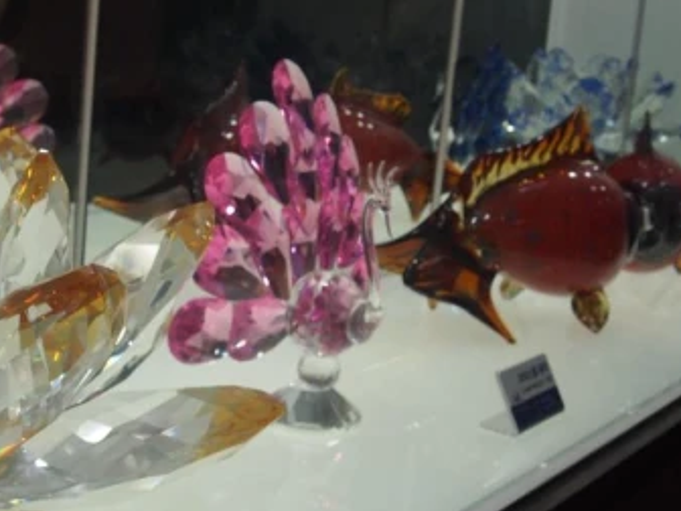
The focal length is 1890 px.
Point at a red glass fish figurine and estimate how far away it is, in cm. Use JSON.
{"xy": [523, 230], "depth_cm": 131.2}
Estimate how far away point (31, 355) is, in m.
0.746
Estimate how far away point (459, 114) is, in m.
1.732
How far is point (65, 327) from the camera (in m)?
0.748
